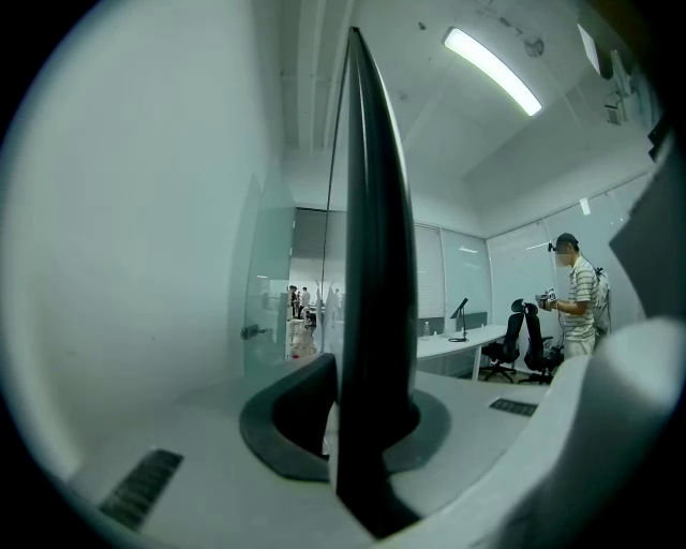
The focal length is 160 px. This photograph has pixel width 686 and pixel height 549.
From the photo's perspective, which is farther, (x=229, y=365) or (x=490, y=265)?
(x=490, y=265)

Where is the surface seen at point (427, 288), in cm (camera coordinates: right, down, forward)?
(111.5, 21.8, 200.9)

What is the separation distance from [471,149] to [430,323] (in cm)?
282.6

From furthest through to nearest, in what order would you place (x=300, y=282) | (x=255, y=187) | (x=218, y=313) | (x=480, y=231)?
(x=480, y=231)
(x=300, y=282)
(x=255, y=187)
(x=218, y=313)

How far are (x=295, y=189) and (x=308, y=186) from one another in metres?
0.167

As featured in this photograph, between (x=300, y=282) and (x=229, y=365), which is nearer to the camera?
(x=229, y=365)

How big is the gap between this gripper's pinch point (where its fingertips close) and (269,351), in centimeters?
143.0

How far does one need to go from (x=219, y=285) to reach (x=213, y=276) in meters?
0.081

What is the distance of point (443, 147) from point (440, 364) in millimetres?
3324

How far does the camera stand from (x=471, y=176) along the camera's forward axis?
7.826ft

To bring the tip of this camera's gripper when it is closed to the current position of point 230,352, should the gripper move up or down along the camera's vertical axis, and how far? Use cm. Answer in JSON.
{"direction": "down", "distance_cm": 49.6}

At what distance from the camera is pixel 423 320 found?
1.927 m

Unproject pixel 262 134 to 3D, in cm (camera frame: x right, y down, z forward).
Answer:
(-71.1, -121.0, 106.6)

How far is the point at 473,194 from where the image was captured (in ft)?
8.162

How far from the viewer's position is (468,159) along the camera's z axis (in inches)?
79.60

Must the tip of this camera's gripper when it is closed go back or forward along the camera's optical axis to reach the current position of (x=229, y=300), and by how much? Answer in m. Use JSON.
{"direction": "forward", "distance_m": 0.834}

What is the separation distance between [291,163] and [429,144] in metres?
2.090

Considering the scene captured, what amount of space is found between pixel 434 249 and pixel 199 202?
2.506 metres

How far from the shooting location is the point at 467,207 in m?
2.384

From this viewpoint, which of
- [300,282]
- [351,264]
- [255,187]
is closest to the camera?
[351,264]

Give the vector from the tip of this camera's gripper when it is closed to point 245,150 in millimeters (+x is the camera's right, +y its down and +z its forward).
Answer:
(-705, -928, 778)

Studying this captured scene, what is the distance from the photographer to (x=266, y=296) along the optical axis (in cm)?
117.8

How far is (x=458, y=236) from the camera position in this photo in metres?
2.243

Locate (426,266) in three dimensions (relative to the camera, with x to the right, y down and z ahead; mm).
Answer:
(1120, -85, 2051)

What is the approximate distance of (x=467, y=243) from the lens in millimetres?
2272

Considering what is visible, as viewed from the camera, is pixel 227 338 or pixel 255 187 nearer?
pixel 227 338

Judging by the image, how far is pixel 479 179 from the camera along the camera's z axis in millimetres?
2311
